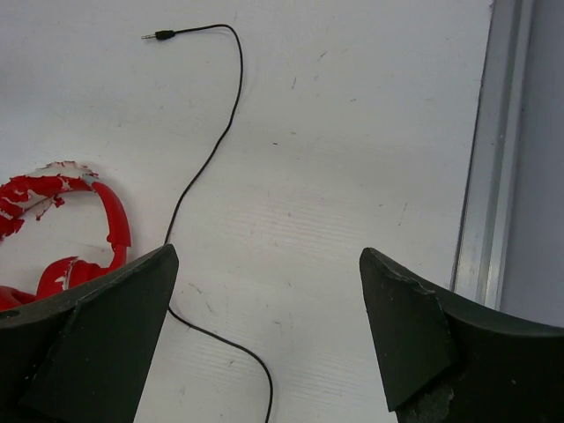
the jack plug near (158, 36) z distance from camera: 36.9cm
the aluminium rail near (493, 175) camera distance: 33.6cm
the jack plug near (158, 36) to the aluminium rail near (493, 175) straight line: 37.7cm
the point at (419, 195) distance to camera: 33.2cm
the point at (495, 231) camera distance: 32.5cm
